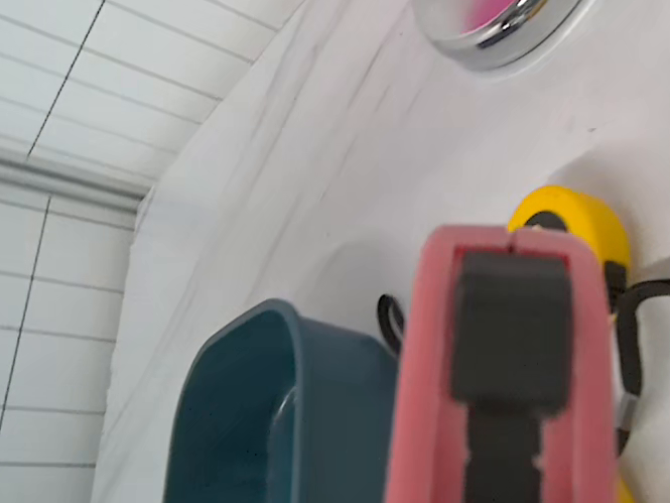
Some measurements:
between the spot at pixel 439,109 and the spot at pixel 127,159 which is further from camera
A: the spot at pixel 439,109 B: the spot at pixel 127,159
B: the spot at pixel 127,159
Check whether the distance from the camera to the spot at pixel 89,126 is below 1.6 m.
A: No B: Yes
B: Yes
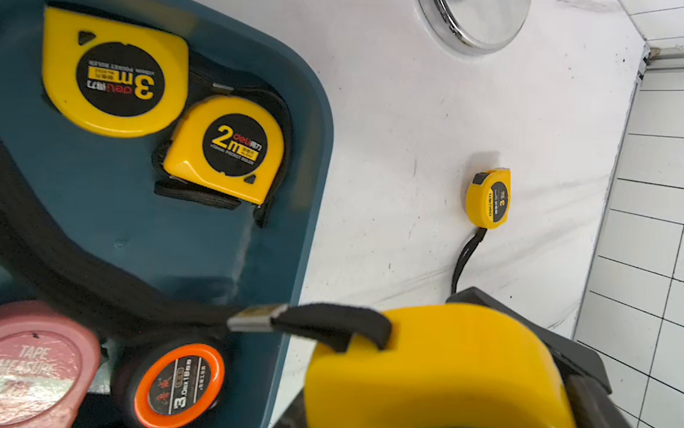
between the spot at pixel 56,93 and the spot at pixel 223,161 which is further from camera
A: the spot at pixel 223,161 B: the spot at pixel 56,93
A: the spot at pixel 223,161
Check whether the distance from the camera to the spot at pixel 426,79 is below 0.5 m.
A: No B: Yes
B: Yes
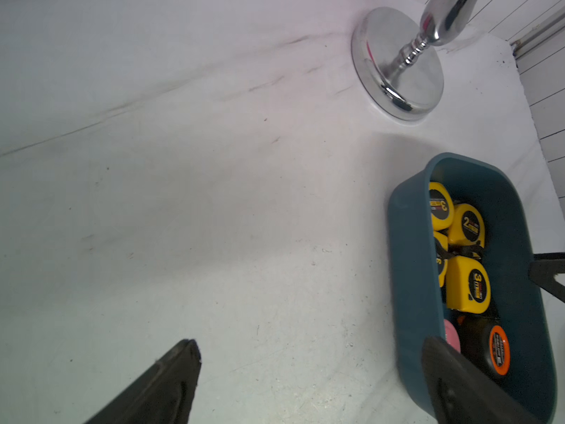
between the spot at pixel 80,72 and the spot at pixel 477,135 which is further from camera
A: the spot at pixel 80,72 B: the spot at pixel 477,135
B: the spot at pixel 477,135
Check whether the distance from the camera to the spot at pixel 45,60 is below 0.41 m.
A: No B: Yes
B: Yes
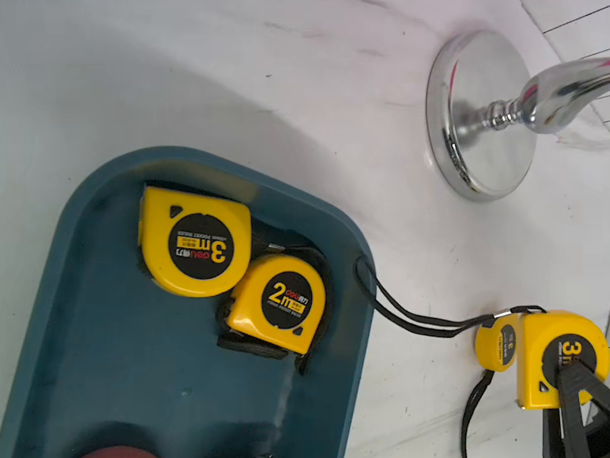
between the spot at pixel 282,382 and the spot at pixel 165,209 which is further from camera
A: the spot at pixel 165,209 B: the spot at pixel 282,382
B: the spot at pixel 282,382
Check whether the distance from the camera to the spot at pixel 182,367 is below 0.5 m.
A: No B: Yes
B: Yes
